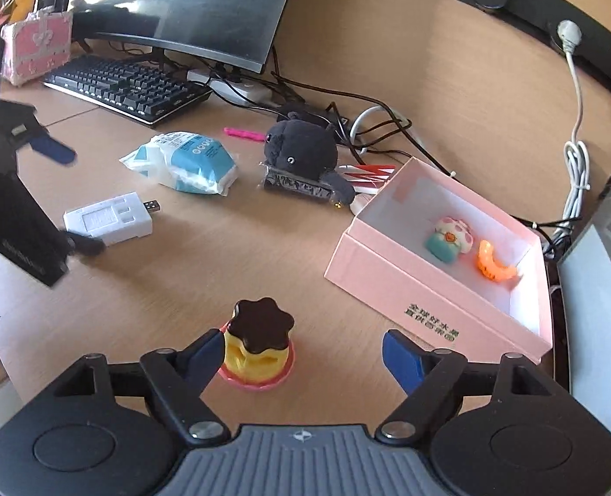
The picture puts the pudding toy at (x=259, y=347) at a depth of 17.6 cm.
In camera coordinates, the monitor at (x=192, y=11) has a depth of 43.3 cm.
The depth of the pastel figurine at (x=450, y=238) is 33.7 cm.
